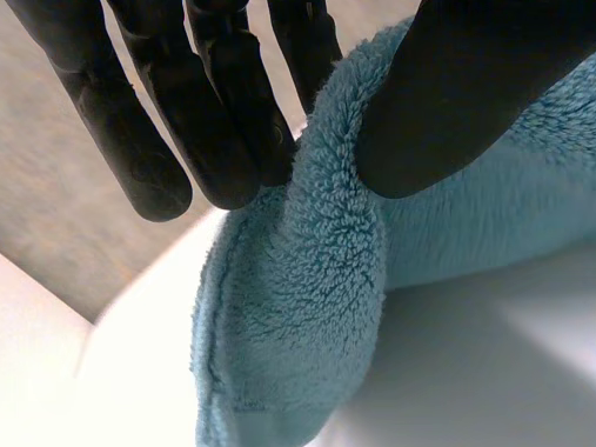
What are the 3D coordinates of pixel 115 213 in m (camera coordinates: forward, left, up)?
(0.640, 0.256, 0.014)

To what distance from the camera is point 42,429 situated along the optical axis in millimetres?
444

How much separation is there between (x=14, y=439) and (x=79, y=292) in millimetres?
273

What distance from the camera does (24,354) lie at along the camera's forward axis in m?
0.499

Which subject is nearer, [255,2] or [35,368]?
[35,368]

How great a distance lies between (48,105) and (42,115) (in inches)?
0.62

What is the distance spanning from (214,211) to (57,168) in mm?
217

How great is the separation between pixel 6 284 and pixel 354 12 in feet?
1.917

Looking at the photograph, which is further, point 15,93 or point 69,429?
point 15,93

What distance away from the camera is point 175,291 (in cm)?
53.9

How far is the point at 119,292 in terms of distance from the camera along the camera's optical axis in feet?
2.205

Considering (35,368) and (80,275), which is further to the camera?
(80,275)

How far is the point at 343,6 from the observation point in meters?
0.634

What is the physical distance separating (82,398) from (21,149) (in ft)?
1.069

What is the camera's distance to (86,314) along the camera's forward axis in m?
0.663

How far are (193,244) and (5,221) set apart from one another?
0.255m

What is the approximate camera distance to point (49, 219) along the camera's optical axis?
0.619 meters

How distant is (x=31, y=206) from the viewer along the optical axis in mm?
607

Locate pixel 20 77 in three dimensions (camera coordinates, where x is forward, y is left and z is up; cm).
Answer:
(55.8, 34.7, 18.3)

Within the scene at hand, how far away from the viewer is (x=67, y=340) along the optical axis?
58.3 centimetres

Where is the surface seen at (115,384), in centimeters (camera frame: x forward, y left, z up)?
(45.9, 18.3, -16.1)
